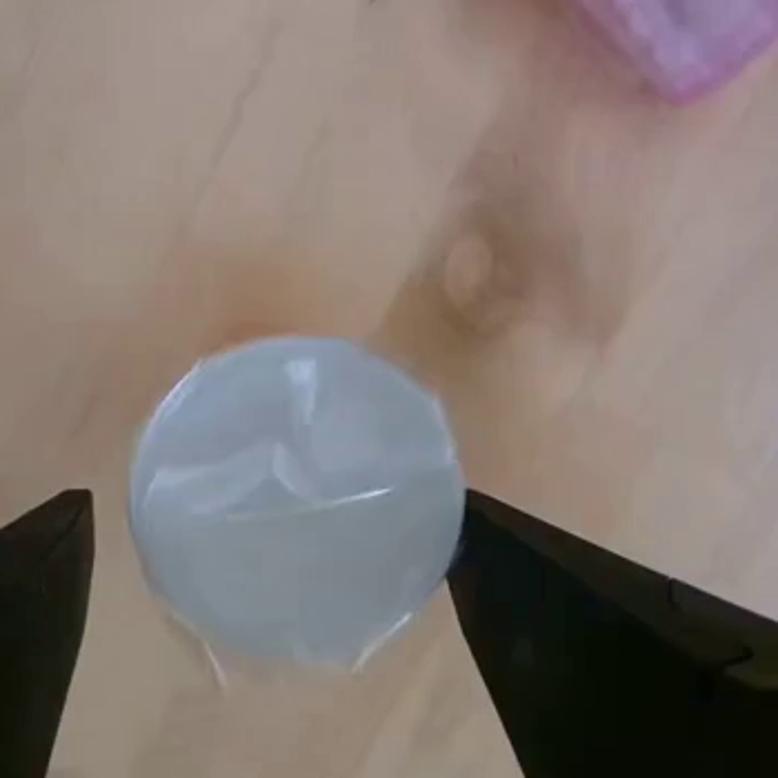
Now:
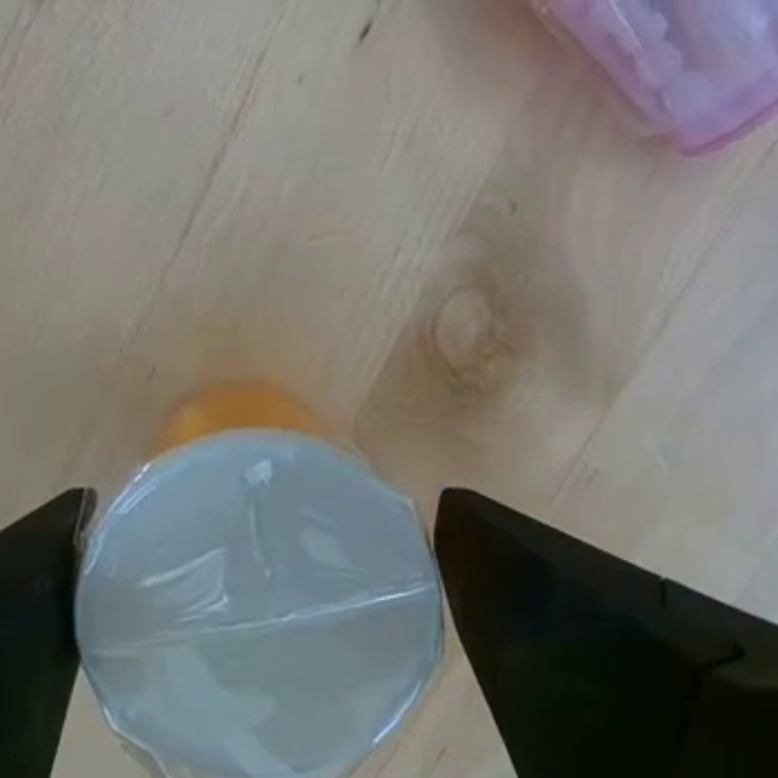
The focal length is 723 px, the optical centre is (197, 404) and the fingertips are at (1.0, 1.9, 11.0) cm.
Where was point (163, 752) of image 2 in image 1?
[206, 631]
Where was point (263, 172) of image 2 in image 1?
[277, 131]
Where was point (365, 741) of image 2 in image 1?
[393, 620]
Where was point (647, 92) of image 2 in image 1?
[639, 42]
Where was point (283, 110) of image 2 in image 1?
[295, 71]
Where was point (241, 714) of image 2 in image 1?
[281, 596]
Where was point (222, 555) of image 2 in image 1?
[262, 449]
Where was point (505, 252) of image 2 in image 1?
[506, 200]
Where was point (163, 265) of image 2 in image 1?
[182, 219]
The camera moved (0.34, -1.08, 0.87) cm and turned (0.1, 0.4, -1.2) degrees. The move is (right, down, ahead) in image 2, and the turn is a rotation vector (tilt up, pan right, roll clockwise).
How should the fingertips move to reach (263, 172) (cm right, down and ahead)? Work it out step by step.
Same point in image 1: (277, 131)
Lens distortion: small
With the camera's turn undone = (277, 131) rotated by (-0.1, -0.4, 1.2) degrees = (278, 134)
Parallax in y = 134 - 172 = -38 px
Pixels from centre = 134 - 404 = -270 px
Depth = (focal length · move down - pixels from centre · move ahead) / parallax = (723 · (-1.08) - (-270) · 0.87) / (-38) = (-780.84 - (-234.9)) / (-38) = -545.94 / (-38) = 14.4 cm
Right of the camera = (x - centre x) · depth / focal length = (263 - 197) · 14.4 / 723 = 1.3 cm
Down from the camera = (y - centre y) · depth / focal length = (172 - 404) · 14.4 / 723 = -4.6 cm
Offset = (right, down, depth) - fingertips = (1.3, -4.6, 14.4) - (1.0, 1.9, 11.0) = (0.3, -6.5, 3.4) cm
Is that point where the fingertips would close? no
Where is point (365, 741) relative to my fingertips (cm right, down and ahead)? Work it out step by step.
Same point in image 1: (393, 620)
Lens distortion: small
With the camera's turn undone = (393, 620) rotated by (-0.1, -0.4, 1.2) degrees = (383, 625)
Parallax in y = 625 - 741 = -116 px
Pixels from centre = 625 - 404 = 221 px
Depth = (focal length · move down - pixels from centre · move ahead) / parallax = (723 · (-1.08) - 221 · 0.87) / (-116) = (-780.84 - 192.27) / (-116) = -973.11 / (-116) = 8.4 cm
Right of the camera = (x - centre x) · depth / focal length = (365 - 197) · 8.4 / 723 = 2.0 cm
Down from the camera = (y - centre y) · depth / focal length = (741 - 404) · 8.4 / 723 = 3.9 cm
Offset = (right, down, depth) - fingertips = (2.0, 3.9, 8.4) - (1.0, 1.9, 11.0) = (1.0, 2.0, -2.6) cm
Is that point where the fingertips would close? maybe
